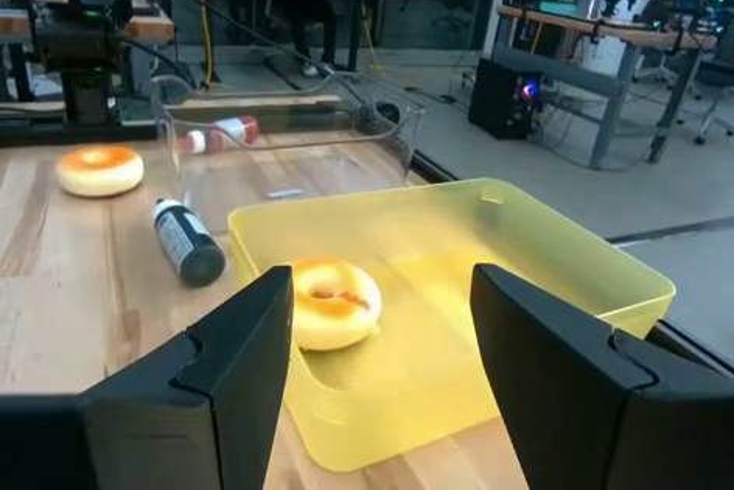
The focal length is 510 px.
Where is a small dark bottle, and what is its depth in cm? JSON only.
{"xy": [195, 254], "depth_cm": 37.2}
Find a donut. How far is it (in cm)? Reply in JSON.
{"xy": [336, 293], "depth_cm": 35.8}
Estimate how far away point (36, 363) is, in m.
0.304
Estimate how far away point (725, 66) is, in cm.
329.4
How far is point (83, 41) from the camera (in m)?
0.554
